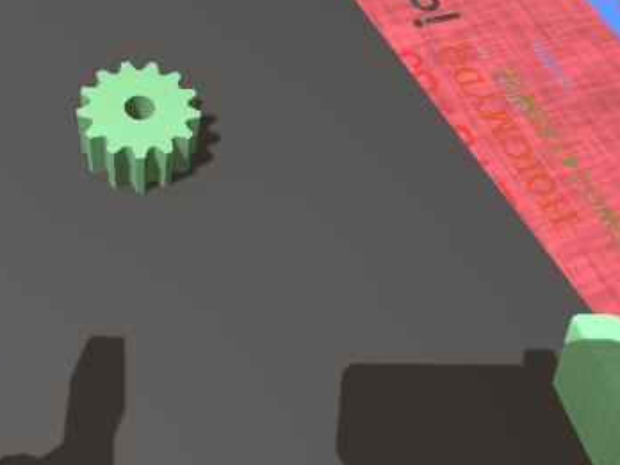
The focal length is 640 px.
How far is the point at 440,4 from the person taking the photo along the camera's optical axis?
257 mm

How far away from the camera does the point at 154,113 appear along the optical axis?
179mm

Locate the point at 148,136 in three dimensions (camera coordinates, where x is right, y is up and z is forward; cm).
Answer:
(-4.5, 2.7, 17.5)

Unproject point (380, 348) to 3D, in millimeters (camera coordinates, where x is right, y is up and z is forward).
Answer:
(19, -32, 184)

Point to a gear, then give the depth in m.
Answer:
[138,139], 0.174 m

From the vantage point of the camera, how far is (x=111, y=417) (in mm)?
159

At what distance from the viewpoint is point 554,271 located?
0.684 feet

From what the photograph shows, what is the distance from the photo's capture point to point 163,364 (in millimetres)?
168

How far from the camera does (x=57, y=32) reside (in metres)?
0.21

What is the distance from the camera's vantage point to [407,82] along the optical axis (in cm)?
23.2

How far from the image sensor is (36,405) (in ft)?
0.51
